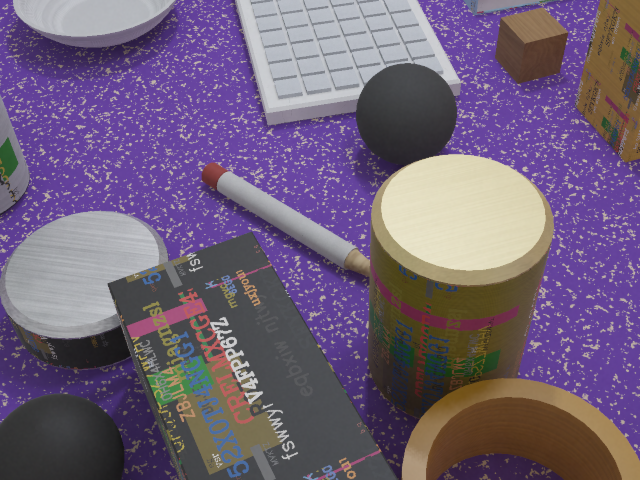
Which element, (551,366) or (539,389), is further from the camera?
(551,366)

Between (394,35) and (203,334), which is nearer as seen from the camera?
(203,334)

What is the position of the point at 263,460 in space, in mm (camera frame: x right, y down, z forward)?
(-21, 82, 316)

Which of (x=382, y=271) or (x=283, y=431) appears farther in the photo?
(x=382, y=271)

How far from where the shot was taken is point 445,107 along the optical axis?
489 millimetres

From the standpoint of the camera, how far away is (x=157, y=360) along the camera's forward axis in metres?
0.348

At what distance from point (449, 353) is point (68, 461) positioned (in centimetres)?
16.1

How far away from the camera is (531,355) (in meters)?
0.428

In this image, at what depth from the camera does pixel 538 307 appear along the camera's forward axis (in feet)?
1.470

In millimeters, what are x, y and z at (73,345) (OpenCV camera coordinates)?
(-119, 51, 409)

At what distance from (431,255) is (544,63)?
0.295 m

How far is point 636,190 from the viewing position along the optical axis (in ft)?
1.657

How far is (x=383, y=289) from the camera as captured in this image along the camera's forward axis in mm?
355

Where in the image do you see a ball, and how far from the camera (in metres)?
(406,113), 0.482 metres

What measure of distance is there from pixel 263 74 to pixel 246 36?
0.050 metres

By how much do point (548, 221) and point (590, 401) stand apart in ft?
0.379

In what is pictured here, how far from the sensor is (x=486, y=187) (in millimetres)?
353

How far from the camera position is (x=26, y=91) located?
1.927 ft
